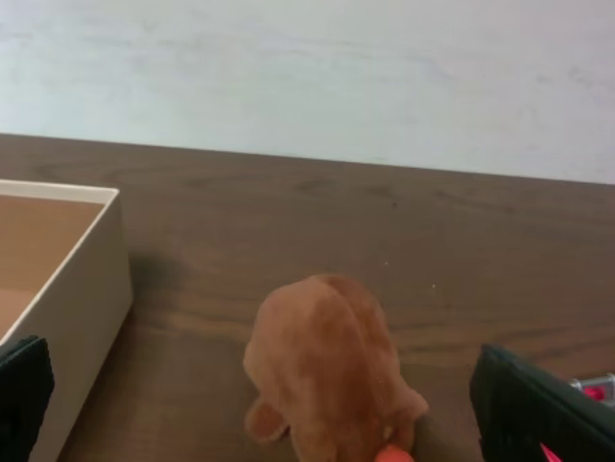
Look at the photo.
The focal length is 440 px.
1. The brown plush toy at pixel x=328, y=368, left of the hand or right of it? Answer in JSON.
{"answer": "right"}
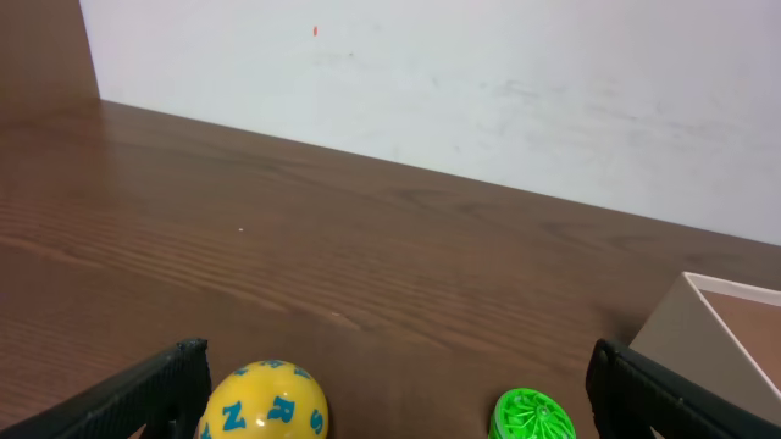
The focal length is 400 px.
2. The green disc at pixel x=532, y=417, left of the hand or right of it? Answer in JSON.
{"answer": "right"}
